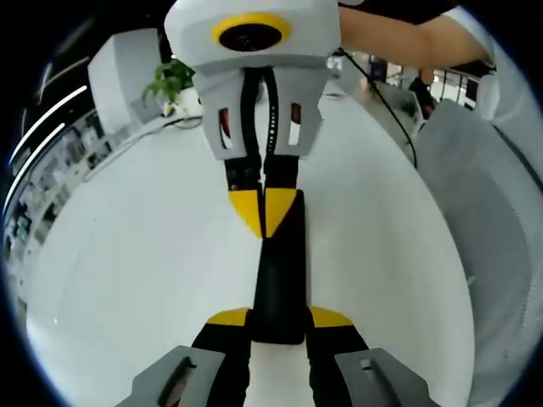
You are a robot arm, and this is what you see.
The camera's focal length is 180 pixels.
the depth at point <372, 295>, in cm? Digits only. 12.7
Point <313, 264> vs point <258, 214>: is the first one farther from the camera? Return a boolean. True
For this image, is point <208, 199> less than 30 centimeters away from the camera? Return a boolean. True
what is distance of point <203, 175> to the camera
[cm] Digits only. 26.0
whether point <131, 260> is farther from the viewer than point <163, 179>
Return a boolean. False
Please determine how far apart point <313, 264> and point <163, 179> are. [cm] Digits only. 29.4
Can you estimate how far point <203, 175> is from point <208, 199>, in cm? Digits only. 6.5
